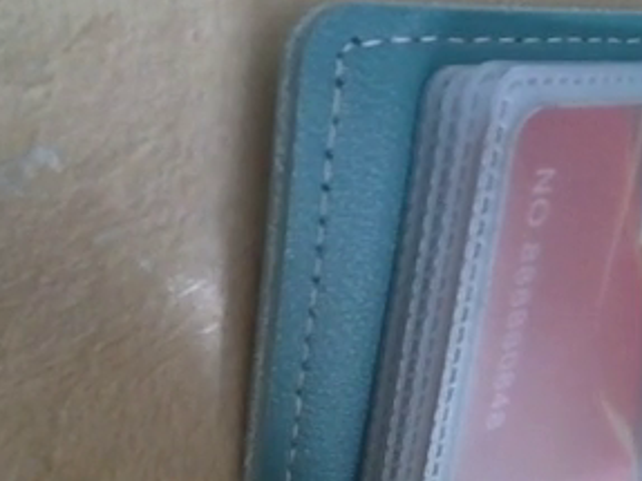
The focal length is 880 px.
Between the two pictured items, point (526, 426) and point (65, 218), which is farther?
point (526, 426)

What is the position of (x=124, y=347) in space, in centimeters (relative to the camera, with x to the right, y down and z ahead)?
(-1.7, 0.9, 7.5)

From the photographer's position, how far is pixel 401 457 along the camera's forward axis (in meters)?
0.086

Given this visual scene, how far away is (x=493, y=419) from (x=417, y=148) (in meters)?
0.030

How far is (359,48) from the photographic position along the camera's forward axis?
0.073 meters

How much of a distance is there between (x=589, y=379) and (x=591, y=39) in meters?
0.037

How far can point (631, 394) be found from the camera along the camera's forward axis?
0.338 feet

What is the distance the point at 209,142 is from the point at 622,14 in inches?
1.83

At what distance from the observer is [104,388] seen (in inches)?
2.97

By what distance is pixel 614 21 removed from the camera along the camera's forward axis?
3.55 inches

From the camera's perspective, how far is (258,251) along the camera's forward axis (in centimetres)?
8.0

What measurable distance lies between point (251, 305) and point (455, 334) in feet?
0.063

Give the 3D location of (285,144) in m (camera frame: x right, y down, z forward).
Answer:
(-0.003, -0.008, 0.074)

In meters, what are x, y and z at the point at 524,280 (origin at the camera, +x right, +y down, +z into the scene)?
(0.019, 0.004, 0.084)

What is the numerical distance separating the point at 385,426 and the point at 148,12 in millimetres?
45

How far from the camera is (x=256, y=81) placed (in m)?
0.075

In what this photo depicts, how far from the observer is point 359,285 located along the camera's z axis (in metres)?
0.081

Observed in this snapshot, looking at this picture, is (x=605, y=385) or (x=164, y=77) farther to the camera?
(x=605, y=385)

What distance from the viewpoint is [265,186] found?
79 millimetres

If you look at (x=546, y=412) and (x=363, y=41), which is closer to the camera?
(x=363, y=41)
